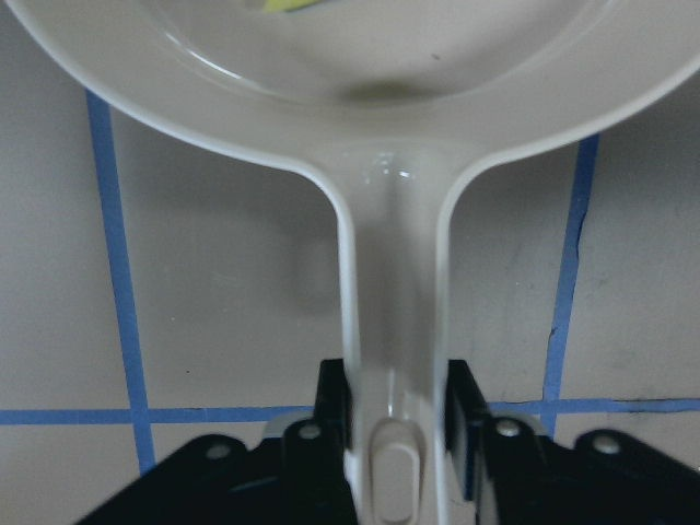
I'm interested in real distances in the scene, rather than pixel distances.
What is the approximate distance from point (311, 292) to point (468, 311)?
0.283 feet

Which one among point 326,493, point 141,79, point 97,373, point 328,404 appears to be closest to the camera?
point 326,493

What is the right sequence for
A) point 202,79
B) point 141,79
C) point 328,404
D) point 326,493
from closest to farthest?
1. point 326,493
2. point 328,404
3. point 141,79
4. point 202,79

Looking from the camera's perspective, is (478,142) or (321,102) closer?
(478,142)

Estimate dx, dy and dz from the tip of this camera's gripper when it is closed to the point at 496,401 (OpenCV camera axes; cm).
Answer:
(6.9, 4.4, 13.9)

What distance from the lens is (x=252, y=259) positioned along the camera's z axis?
26.3 centimetres

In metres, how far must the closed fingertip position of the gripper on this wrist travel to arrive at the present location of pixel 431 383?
0.02

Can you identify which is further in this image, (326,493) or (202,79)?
(202,79)

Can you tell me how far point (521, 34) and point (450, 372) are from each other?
11.8cm

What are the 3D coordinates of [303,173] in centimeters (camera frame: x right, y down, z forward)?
(-1.5, -2.4, 13.8)

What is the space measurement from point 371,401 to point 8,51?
0.22 meters

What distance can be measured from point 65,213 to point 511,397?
26.0cm

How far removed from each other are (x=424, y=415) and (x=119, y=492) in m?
0.09

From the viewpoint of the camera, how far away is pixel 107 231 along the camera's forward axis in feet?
0.83

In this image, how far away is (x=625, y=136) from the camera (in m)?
0.26

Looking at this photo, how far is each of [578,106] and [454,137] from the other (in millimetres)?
34

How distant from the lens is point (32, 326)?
0.27 m

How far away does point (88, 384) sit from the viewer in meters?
0.28

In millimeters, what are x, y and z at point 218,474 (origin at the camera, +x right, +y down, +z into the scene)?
(-27, 41, 97)

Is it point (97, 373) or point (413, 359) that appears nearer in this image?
point (413, 359)

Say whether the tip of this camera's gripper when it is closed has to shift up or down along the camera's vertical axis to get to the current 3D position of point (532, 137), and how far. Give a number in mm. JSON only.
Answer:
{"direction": "up", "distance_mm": 71}

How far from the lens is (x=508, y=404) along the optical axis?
0.30 meters

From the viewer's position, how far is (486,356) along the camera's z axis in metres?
0.29

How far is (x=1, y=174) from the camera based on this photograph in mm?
243

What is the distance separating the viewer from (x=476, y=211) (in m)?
0.26

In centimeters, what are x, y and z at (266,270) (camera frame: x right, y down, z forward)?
(-4.8, 0.5, 26.6)

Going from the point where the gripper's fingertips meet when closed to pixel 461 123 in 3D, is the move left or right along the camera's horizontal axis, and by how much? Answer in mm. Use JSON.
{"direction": "right", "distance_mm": 20}
